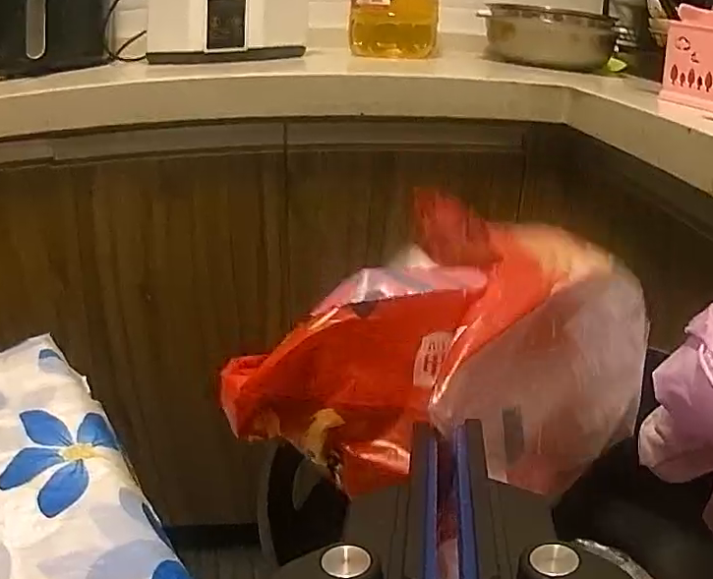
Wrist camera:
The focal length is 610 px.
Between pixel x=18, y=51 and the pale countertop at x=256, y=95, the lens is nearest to the pale countertop at x=256, y=95.
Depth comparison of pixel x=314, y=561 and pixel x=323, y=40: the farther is pixel x=323, y=40.
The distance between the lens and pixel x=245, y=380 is 12 cm.
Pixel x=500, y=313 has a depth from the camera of 12 cm.
